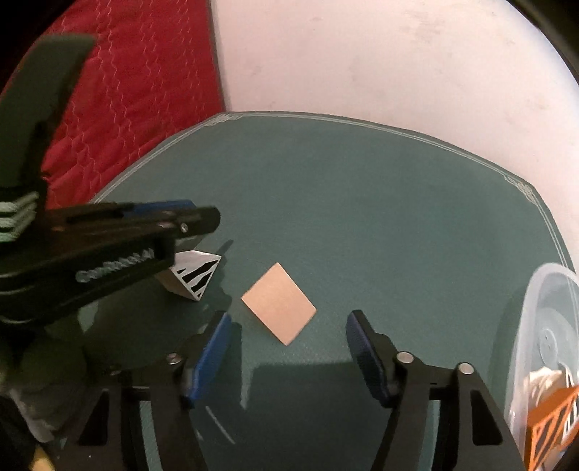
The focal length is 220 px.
delta depth the spot at pixel column 462, row 137 vs the spot at pixel column 163, row 218? Use a full sentence.
Depth-wise, the spot at pixel column 462, row 137 exceeds the spot at pixel column 163, row 218 by 193 mm.
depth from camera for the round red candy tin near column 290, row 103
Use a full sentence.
I can't see the round red candy tin here.
Where in the image do you see the green mat, and how far from the camera (in millimetres)?
column 362, row 202, 197 mm
Tell me the distance from the camera to the spot at pixel column 146, row 417. Use a full sentence.
From where the picture was taken, the spot at pixel column 146, row 417 is about 87 mm away.
